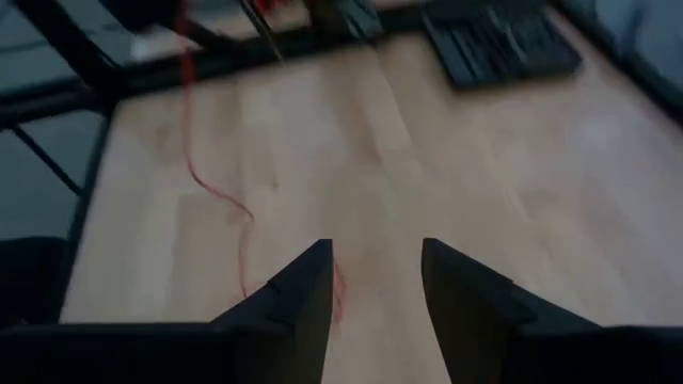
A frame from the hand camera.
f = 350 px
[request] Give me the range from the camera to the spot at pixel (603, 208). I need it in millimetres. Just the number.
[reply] 357
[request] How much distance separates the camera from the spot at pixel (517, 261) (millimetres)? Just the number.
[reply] 337
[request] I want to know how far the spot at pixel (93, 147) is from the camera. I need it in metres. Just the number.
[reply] 0.499
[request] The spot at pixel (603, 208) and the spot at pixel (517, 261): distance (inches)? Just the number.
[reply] 4.5
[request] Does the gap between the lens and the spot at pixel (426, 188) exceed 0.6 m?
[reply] nope
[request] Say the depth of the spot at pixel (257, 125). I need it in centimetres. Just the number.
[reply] 48.5
